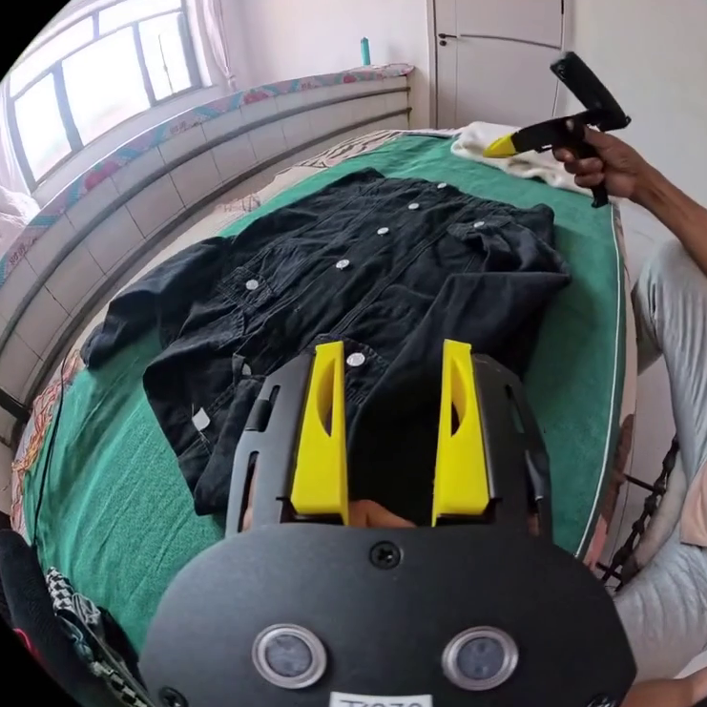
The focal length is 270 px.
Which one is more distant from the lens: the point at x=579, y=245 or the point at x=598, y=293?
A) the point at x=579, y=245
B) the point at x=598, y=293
A

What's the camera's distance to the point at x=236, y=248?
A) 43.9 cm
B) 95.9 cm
A

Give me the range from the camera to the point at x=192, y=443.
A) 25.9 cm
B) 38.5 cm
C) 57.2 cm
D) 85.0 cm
A

